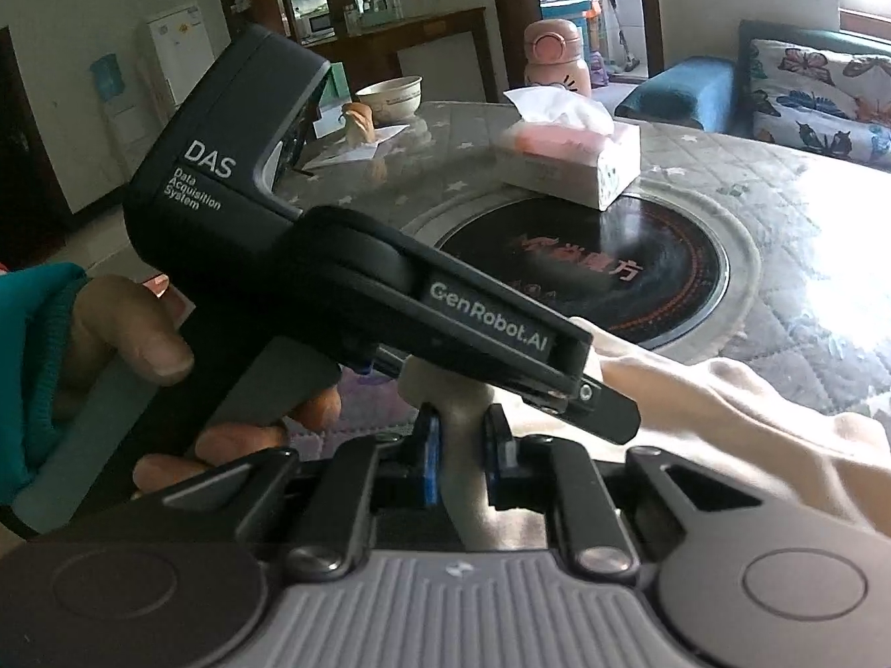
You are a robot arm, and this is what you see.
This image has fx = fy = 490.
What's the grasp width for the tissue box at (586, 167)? Something like 7 cm.
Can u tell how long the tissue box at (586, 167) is 14 cm.
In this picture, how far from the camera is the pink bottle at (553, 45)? Roughly 51 cm from the viewpoint.
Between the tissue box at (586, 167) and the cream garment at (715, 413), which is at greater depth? The tissue box is farther.
